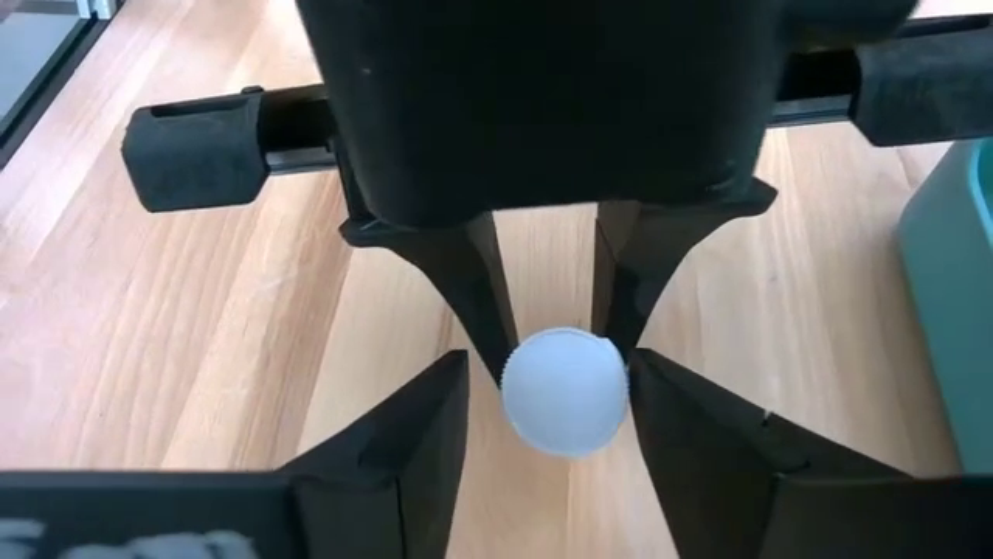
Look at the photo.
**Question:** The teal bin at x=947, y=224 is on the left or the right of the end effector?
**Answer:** right

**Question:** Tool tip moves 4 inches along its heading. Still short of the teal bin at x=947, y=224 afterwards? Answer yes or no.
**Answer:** no

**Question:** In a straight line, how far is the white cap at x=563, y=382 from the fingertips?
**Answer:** about 9 millimeters

